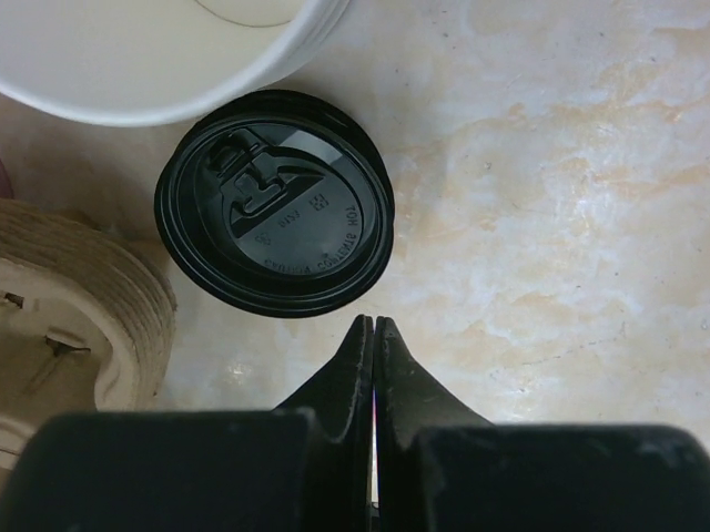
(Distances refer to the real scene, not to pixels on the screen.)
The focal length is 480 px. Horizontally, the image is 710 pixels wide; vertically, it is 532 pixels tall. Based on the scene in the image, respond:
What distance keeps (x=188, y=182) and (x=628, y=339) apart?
225 mm

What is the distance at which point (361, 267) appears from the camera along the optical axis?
0.687 ft

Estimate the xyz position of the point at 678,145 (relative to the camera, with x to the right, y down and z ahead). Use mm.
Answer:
(137, -51, 195)

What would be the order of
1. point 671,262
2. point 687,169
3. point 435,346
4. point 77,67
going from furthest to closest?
point 435,346 → point 671,262 → point 687,169 → point 77,67

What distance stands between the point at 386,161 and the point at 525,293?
0.096m

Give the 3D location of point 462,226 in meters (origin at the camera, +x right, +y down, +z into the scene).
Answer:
(0.051, -0.019, 0.226)

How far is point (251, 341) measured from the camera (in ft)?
0.906

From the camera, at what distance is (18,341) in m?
0.236

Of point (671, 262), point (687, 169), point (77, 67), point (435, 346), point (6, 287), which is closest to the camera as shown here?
point (77, 67)

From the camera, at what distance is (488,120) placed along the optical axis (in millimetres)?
201

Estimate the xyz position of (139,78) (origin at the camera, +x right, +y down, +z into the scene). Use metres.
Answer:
(-0.039, -0.034, 0.088)

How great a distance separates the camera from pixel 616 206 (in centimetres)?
21.1

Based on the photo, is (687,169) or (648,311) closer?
(687,169)

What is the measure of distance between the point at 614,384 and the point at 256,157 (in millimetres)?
222

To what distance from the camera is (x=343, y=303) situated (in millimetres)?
216

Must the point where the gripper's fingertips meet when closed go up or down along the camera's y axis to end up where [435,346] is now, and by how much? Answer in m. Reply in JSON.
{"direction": "down", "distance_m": 0.025}

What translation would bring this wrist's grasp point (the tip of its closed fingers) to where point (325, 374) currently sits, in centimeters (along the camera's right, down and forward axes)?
(-1.2, 0.3, -5.0)

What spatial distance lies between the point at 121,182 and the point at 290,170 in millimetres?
104

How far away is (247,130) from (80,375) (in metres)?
0.151

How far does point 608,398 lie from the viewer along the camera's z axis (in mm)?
263

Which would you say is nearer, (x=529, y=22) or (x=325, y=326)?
(x=529, y=22)

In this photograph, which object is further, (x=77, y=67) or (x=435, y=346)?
(x=435, y=346)

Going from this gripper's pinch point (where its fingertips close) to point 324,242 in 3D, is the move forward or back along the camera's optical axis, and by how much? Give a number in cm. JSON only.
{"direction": "forward", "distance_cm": 5.8}

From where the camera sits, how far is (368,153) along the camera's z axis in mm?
190

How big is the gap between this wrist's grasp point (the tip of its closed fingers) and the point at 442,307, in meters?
0.107

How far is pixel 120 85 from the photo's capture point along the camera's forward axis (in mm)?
86

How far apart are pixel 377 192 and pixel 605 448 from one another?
0.164 meters
